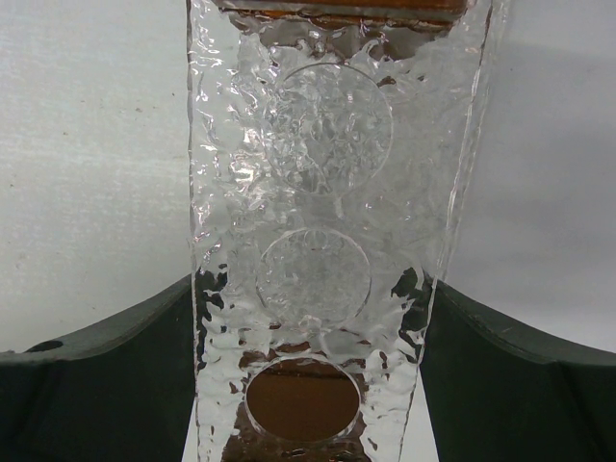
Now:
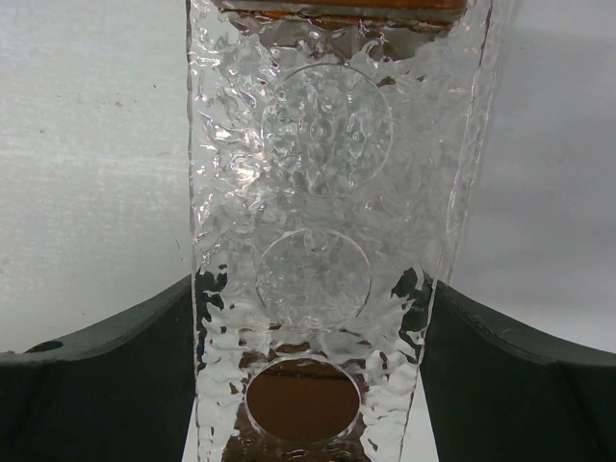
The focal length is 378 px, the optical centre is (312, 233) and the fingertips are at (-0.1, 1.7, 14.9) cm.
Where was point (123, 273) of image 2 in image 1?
[135, 270]
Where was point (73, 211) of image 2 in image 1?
[90, 209]
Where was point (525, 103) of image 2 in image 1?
[515, 118]
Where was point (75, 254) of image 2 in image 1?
[89, 251]
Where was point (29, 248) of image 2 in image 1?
[45, 244]
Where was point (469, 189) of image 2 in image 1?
[462, 196]
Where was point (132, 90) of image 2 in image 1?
[152, 98]
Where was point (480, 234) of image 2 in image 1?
[473, 239]
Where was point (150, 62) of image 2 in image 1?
[170, 72]
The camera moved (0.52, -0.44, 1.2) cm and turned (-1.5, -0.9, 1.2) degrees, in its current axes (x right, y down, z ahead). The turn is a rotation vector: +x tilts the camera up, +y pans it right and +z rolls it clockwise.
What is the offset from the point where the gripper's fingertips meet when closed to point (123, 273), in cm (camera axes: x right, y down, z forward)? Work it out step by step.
Same point in image 1: (135, 270)
Lens distortion: small
Without the rotation = (135, 270) rotated by (1.5, 0.9, -1.2) degrees = (143, 263)
Disparity in x = 143 - 123 = 20 px
Pixels from centre = 143 - 312 = -169 px
Depth = (focal length × move right - pixels from centre × move ahead) / disparity = (378 × 0.52 - (-169) × 1.2) / 20 = (196.56 - (-202.8)) / 20 = 399.36 / 20 = 20.0 cm
Right of the camera = (x - centre x) × depth / focal length = (123 - 312) × 20.0 / 378 = -10.0 cm
Down from the camera = (y - centre y) × depth / focal length = (273 - 233) × 20.0 / 378 = 2.1 cm
From the fingertips = (right, down, depth) - fingertips = (-10.0, 2.1, 20.0) - (-0.1, 1.7, 14.9) = (-9.9, 0.4, 5.1) cm
Between the fingers? no
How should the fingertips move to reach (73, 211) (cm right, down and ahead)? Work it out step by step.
Same point in image 1: (90, 209)
Lens distortion: small
Without the rotation = (90, 209) rotated by (1.5, 0.9, -1.2) degrees = (97, 204)
Disparity in x = 97 - 73 = 24 px
Pixels from centre = 97 - 312 = -215 px
Depth = (focal length × move right - pixels from centre × move ahead) / disparity = (378 × 0.52 - (-215) × 1.2) / 24 = (196.56 - (-258)) / 24 = 454.56 / 24 = 18.9 cm
Right of the camera ≈ -12.1 cm
Down from the camera ≈ -1.1 cm
From the fingertips = (right, down, depth) - fingertips = (-12.1, -1.1, 18.9) - (-0.1, 1.7, 14.9) = (-12.0, -2.8, 4.0) cm
Between the fingers? no
